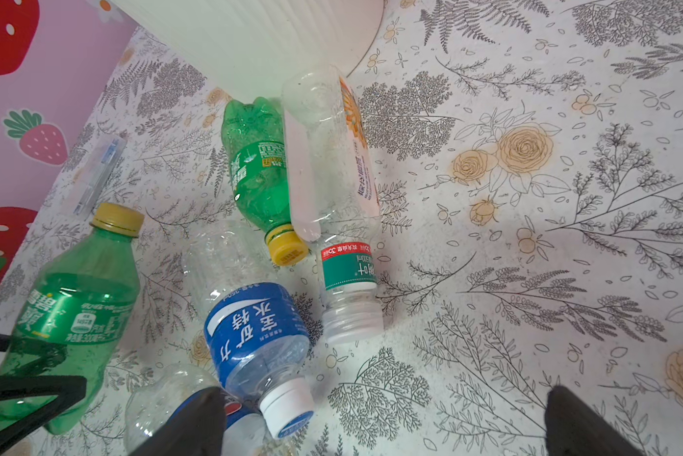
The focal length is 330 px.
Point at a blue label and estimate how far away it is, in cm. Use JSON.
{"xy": [255, 315], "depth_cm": 22.2}
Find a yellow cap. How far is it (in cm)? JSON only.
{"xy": [114, 217], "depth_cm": 26.0}
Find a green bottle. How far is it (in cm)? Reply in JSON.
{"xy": [82, 299], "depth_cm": 23.6}
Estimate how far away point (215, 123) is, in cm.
42.4
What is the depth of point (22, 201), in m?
0.565
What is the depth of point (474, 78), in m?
0.291
